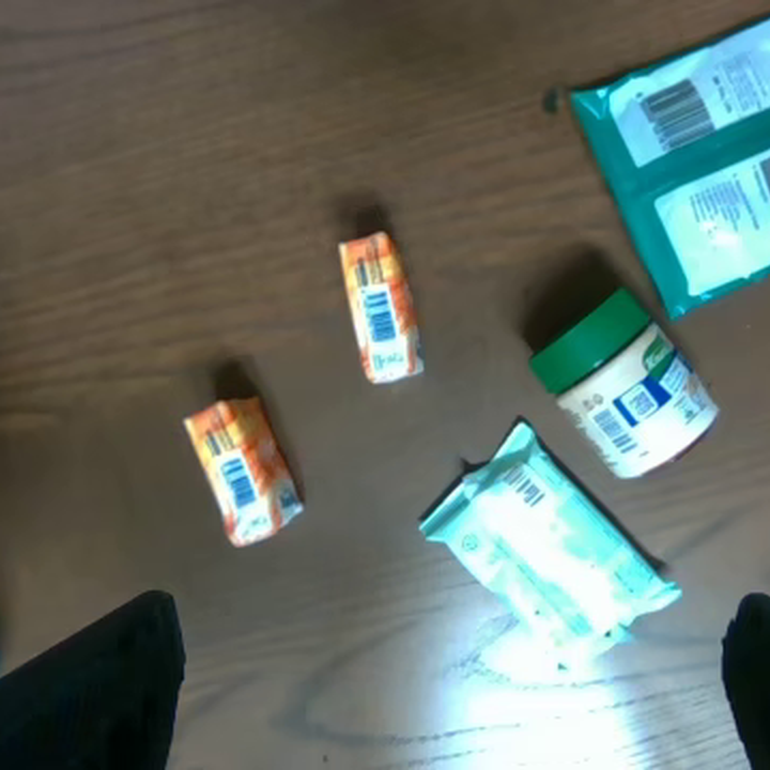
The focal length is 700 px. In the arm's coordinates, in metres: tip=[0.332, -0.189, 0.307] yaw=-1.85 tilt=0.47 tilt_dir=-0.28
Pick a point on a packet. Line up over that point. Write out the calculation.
Packet: pixel (516, 520)
Where the gripper would land: (445, 447)
Gap right in the picture ≈ 0.040 m
Gap up in the picture ≈ -0.039 m
Picture right, in the arm's axes = (cos(yaw), sin(yaw)) = (cos(-1.85), sin(-1.85)) = (-0.276, -0.961)
Picture up, in the arm's axes = (-sin(yaw), cos(yaw)) = (0.961, -0.276)
Move = gap right × picture right + gap up × picture up = 0.040 × (-0.276, -0.961) + (-0.039) × (0.961, -0.276) = (-0.049, -0.028) m
Goal = tip + move = (0.332, -0.189) + (-0.049, -0.028) = (0.283, -0.217) m
Length of the move = √((-0.049)² + (-0.028)²) = 0.056 m
Lined up already (within 0.02 m)? 0.056 ≥ 0.02, so no
